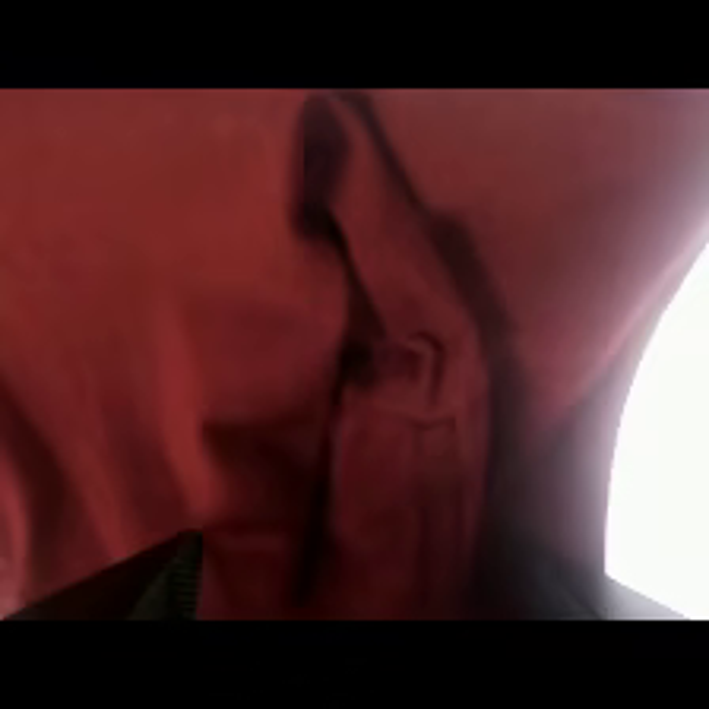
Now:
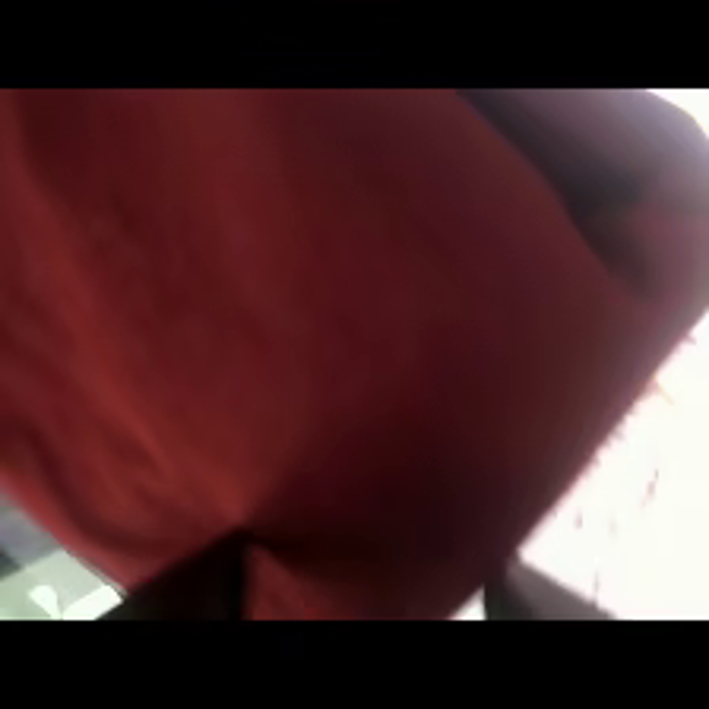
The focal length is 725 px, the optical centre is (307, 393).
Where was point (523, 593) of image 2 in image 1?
on the gripper
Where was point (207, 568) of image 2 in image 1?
on the gripper
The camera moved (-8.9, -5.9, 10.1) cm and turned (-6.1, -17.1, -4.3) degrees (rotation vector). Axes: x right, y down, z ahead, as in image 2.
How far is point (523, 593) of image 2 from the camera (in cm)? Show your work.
In image 1: it moves with the camera, so can't triangulate
Estimated depth ≈ 12.7 cm
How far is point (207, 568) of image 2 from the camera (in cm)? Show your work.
In image 1: it moves with the camera, so can't triangulate
Estimated depth ≈ 13.8 cm
